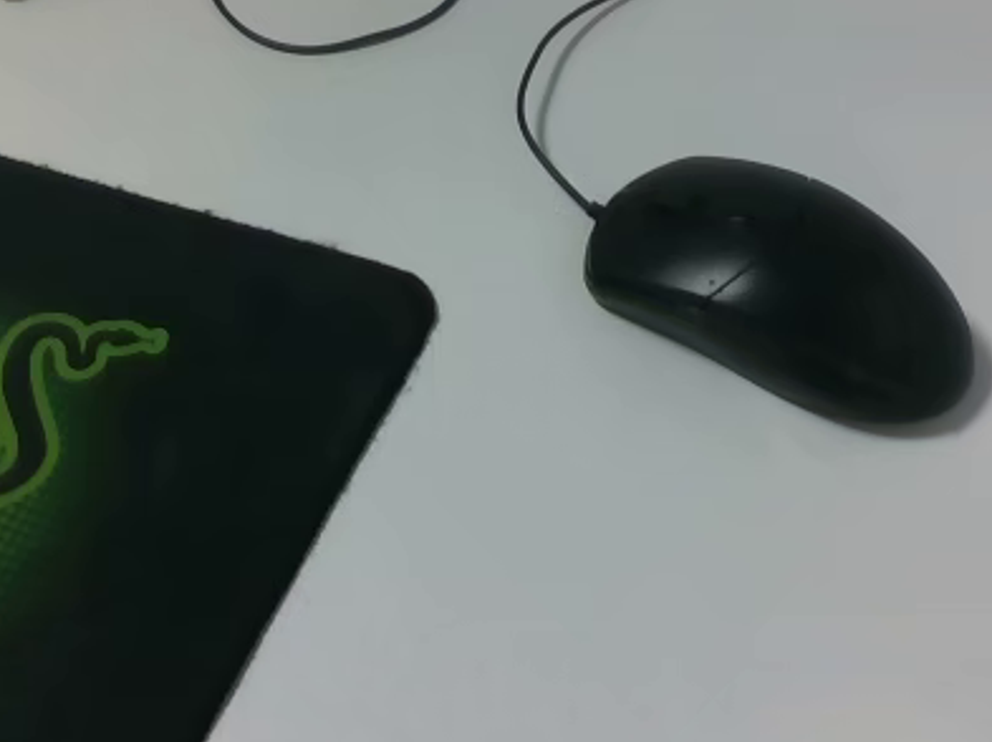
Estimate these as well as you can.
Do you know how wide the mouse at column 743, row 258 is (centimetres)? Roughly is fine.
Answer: Best guess: 6 centimetres.
